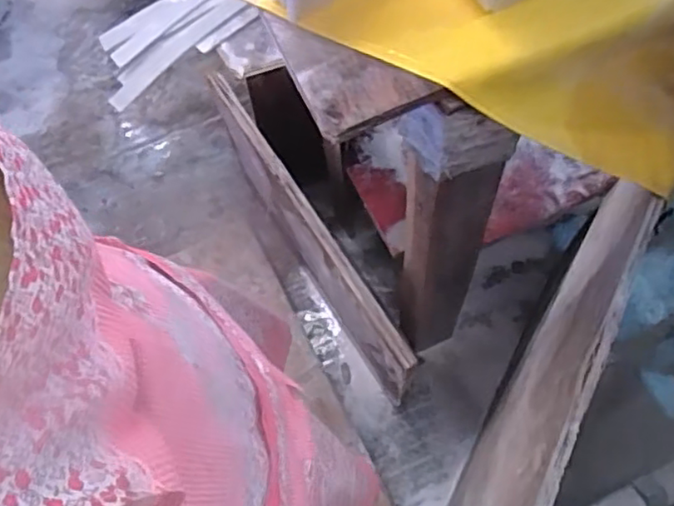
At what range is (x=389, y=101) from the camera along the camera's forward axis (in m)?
0.498

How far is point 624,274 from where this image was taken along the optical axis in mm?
607

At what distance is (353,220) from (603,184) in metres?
0.490

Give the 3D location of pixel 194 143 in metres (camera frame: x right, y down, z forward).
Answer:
(-0.325, -0.250, 1.427)

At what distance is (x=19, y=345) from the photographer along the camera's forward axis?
18.4cm

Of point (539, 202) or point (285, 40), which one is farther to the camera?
point (539, 202)

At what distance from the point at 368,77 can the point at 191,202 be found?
3.034 feet

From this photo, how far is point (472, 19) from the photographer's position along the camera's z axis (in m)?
0.530

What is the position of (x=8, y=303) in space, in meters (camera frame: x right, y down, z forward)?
(-0.091, 0.014, 0.174)

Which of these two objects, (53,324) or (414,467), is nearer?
(53,324)

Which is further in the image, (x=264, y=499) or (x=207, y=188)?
(x=207, y=188)

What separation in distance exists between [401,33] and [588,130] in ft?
0.666

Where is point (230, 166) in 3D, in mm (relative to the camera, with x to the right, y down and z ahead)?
(-235, -190, 1378)

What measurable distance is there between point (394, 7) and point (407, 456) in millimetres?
827

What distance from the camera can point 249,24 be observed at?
3.917 ft

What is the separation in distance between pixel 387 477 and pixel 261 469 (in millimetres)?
784

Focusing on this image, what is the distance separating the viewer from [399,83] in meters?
0.508

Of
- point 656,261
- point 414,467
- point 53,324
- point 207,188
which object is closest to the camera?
point 53,324

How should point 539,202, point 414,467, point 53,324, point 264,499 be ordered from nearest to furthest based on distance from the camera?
point 53,324
point 264,499
point 539,202
point 414,467

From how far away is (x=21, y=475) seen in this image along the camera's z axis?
0.176 meters

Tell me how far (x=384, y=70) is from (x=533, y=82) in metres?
0.130

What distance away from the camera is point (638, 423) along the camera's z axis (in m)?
1.128

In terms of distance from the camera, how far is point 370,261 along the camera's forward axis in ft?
4.268
